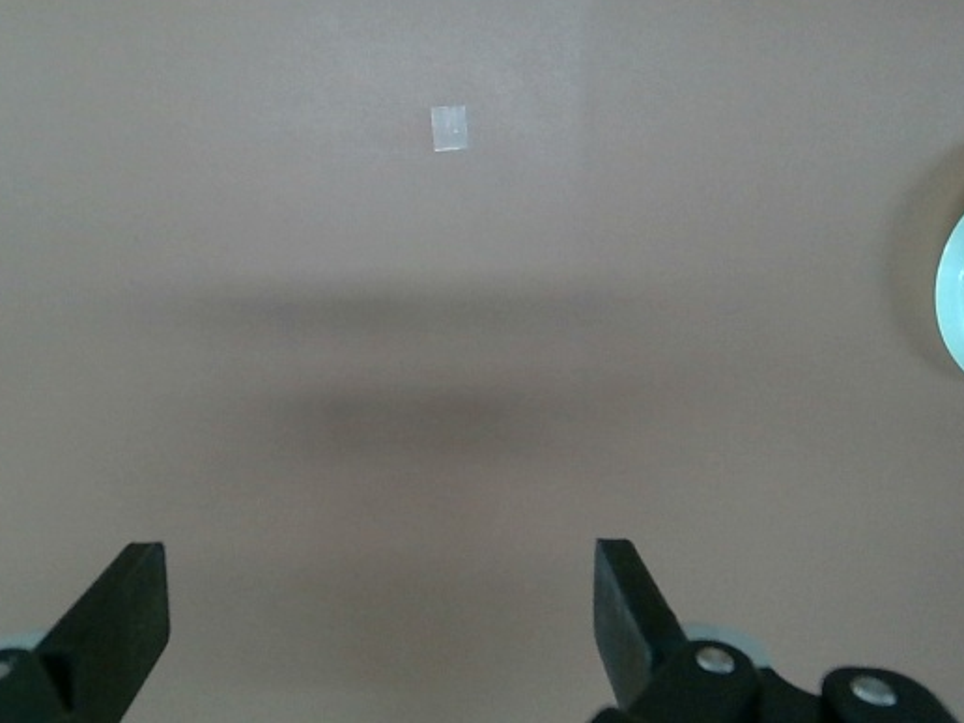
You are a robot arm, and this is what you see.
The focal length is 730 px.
Seen from the wrist camera, the small pale scrap near (451,135) is offset from the fingertips by 2.7 centimeters right.
Along the gripper's pointing direction, the small pale scrap near (451,135) lies ahead of the fingertips by 34.9 centimeters.
The gripper's vertical error to the small pale scrap near (451,135), expressed in its own frame, is 13.4 centimeters up.
